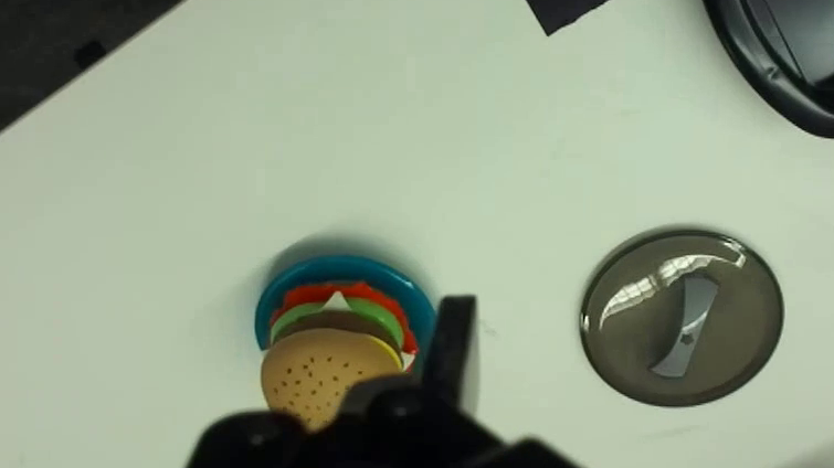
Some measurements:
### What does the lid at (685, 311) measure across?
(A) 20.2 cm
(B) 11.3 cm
(B) 11.3 cm

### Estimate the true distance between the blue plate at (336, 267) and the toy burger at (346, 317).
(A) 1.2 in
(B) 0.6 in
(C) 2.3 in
(A) 1.2 in

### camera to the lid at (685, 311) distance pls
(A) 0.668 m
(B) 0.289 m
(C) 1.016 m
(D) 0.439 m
(D) 0.439 m

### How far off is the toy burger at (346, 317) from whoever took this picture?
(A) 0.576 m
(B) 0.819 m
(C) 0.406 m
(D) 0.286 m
(C) 0.406 m

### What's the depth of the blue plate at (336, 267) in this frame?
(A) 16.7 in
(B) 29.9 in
(A) 16.7 in

